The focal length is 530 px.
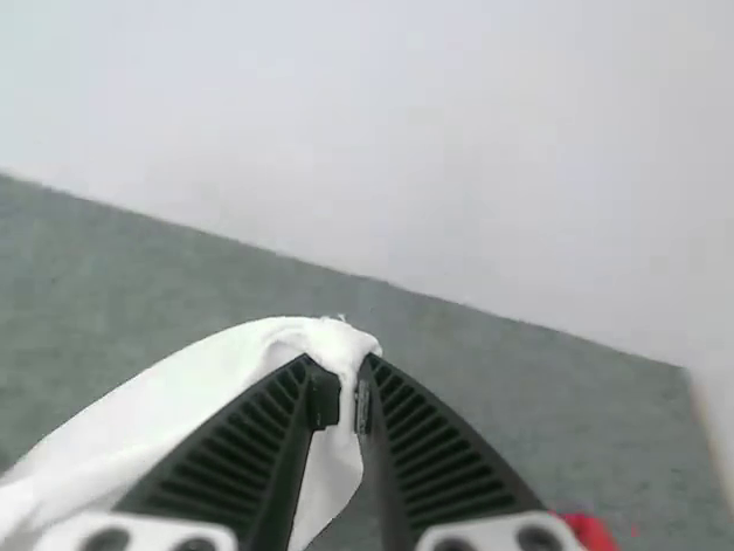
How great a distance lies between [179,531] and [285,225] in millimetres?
490

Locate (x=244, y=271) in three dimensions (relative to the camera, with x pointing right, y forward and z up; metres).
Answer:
(-0.125, 0.542, 0.004)

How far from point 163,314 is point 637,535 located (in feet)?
1.55

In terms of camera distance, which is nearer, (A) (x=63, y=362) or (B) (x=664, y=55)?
(B) (x=664, y=55)

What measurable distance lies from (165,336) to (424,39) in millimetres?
328

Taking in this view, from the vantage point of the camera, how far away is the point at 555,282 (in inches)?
22.16

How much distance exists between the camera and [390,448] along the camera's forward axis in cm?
9.6

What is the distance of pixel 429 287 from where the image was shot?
0.59 meters

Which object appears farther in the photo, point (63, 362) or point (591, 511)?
point (591, 511)

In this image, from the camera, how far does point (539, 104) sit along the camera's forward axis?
425 mm

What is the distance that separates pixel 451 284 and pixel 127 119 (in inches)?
14.10

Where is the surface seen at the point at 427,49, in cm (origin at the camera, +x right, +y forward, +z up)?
(4.6, 40.5, 17.3)

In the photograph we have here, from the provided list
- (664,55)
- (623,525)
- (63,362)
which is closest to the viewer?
(664,55)

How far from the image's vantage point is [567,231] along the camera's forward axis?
0.51m

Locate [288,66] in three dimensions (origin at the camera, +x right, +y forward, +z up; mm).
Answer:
(-63, 428, 169)

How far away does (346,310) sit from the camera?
1.793ft

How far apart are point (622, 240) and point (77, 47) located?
515 millimetres

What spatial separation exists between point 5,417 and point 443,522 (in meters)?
0.42

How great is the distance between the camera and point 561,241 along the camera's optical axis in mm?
523

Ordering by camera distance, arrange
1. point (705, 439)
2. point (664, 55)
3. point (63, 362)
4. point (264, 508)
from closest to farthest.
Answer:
point (264, 508) → point (664, 55) → point (63, 362) → point (705, 439)

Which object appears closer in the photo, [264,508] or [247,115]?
[264,508]

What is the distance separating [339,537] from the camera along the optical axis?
1.304 feet

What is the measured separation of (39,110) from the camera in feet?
1.61
